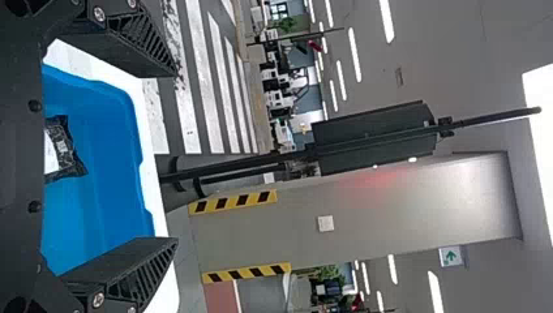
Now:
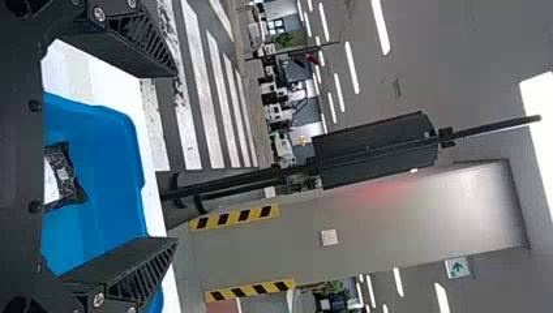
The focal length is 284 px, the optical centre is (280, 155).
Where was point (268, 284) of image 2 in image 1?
[264, 268]
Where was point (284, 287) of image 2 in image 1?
[281, 270]
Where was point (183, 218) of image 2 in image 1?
[182, 201]
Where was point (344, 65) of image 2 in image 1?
[347, 53]
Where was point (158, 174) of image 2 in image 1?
[157, 157]
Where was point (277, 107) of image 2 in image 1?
[278, 94]
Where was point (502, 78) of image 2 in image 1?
[506, 69]
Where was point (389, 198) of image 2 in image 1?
[386, 187]
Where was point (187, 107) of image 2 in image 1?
[187, 91]
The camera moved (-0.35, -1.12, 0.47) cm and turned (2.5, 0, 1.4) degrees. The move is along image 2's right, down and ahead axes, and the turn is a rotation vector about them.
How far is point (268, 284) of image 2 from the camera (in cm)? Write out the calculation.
Match in image 1: (264, 268)
Lens distortion: small
With the camera's turn undone = (264, 268) rotated by (-2.5, 0, -1.4) degrees = (267, 283)
Parallax in x = 267 - 268 = -1 px, too small to triangulate
Estimated depth ≈ 239.8 cm
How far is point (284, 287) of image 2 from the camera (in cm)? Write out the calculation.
Match in image 1: (281, 270)
Lens distortion: small
With the camera's turn undone = (281, 270) rotated by (-2.5, 0, -1.4) degrees = (284, 285)
Parallax in y = 285 - 287 = -2 px, too small to triangulate
Estimated depth ≈ 238.2 cm
